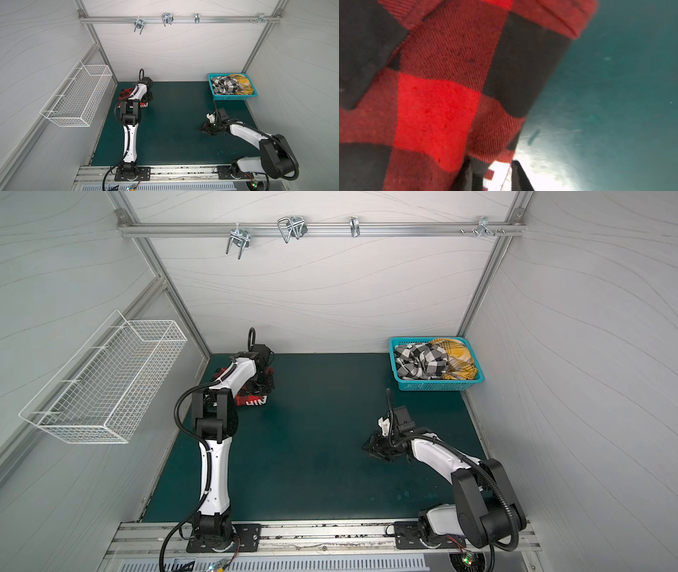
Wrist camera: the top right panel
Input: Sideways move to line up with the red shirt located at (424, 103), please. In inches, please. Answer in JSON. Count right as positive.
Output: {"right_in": -1.2}
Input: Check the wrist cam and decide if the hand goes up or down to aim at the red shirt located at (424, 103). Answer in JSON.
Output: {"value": "up"}
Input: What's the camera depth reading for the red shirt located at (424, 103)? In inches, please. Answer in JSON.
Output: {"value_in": 3.1}
